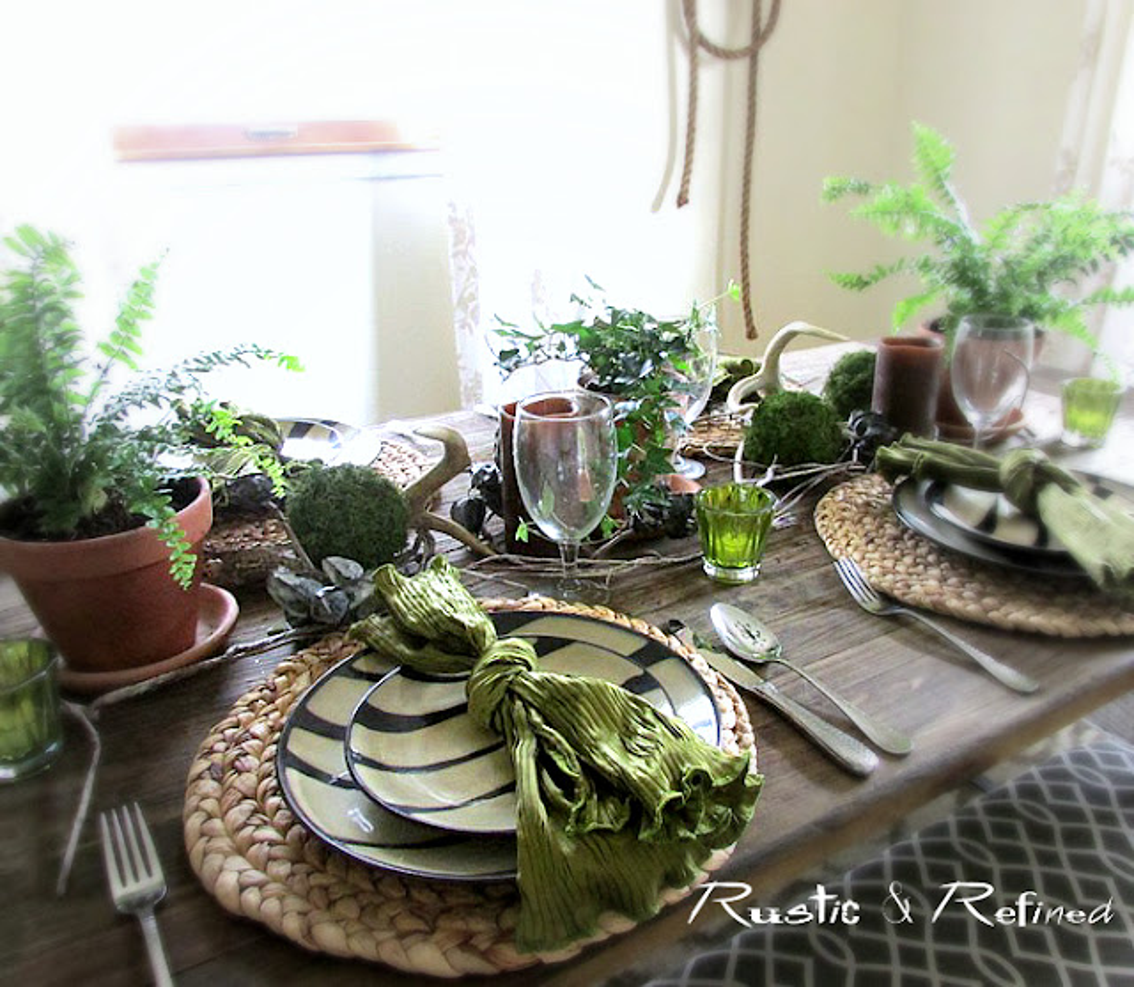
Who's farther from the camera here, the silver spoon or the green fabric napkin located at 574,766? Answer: the silver spoon
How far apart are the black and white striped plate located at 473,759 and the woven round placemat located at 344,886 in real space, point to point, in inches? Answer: about 4.4 in
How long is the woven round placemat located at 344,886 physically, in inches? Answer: about 12.9 in
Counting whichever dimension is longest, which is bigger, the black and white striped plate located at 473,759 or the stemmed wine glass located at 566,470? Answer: the black and white striped plate
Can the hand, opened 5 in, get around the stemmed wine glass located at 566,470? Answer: yes
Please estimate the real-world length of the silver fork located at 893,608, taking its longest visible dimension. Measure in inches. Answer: about 7.4 in
